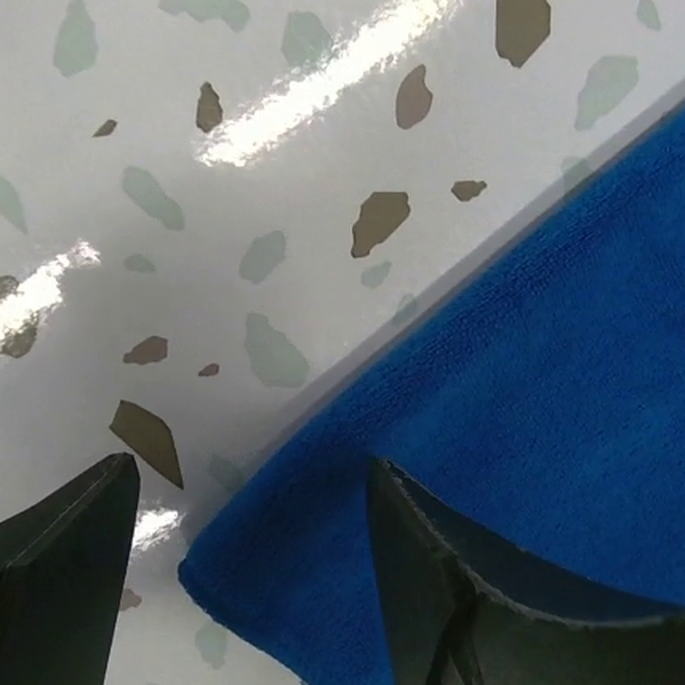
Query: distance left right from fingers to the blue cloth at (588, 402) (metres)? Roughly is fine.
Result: Just about 0.09 metres to the right.
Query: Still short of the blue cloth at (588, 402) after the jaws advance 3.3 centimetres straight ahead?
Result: No.
